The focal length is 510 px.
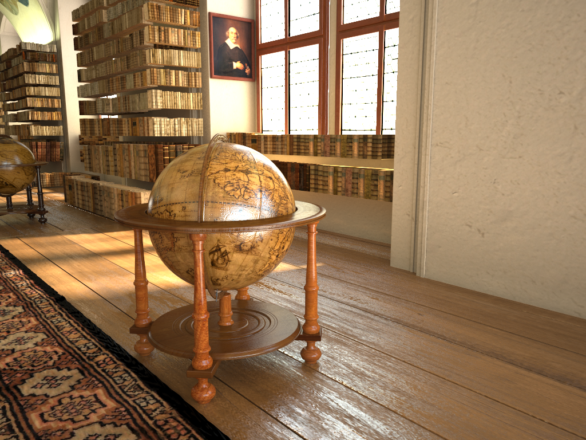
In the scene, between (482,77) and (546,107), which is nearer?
(546,107)

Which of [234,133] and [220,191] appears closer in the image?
[220,191]

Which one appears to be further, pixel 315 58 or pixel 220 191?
pixel 315 58

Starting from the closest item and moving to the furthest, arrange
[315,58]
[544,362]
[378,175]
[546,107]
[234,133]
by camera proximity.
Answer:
[544,362]
[546,107]
[378,175]
[315,58]
[234,133]

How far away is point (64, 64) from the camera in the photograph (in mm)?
13968

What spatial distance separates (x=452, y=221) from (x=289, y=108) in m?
4.02

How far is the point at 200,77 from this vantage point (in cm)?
804

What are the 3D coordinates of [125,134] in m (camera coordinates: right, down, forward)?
(-2.85, -1.62, 8.64)

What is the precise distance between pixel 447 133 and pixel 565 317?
6.26ft

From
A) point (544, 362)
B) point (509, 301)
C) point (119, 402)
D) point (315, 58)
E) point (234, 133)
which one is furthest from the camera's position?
point (234, 133)

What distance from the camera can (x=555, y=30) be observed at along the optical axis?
395 centimetres

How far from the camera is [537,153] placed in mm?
4165

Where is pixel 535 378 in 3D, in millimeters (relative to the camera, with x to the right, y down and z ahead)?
(1457, 888, 3042)

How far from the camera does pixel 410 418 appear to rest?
2613 mm

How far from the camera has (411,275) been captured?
5.26 metres

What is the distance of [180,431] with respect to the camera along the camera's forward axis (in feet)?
8.06

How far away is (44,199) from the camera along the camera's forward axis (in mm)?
11412

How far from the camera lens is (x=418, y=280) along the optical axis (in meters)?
5.09

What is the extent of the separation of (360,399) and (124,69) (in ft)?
23.8

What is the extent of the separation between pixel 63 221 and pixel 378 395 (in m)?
7.25

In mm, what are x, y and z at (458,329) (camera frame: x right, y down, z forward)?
(1237, 745, 3801)

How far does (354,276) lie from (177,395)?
279 cm

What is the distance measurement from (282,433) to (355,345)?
1159 mm
